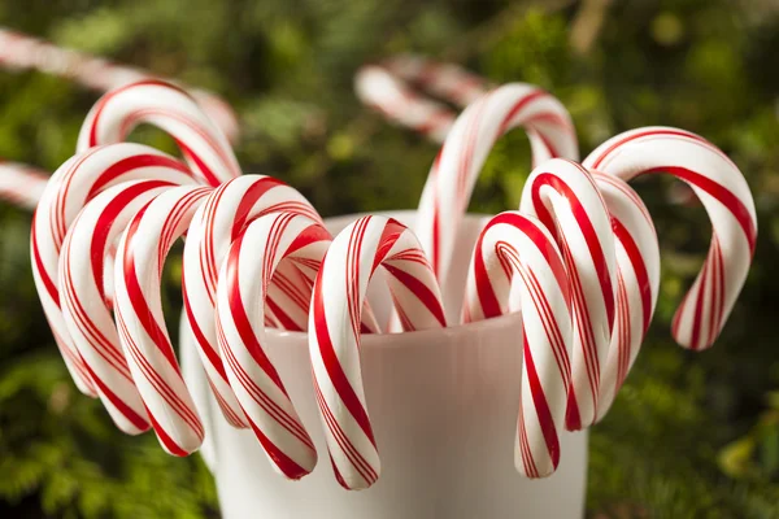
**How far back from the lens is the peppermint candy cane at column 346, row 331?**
0.264 m

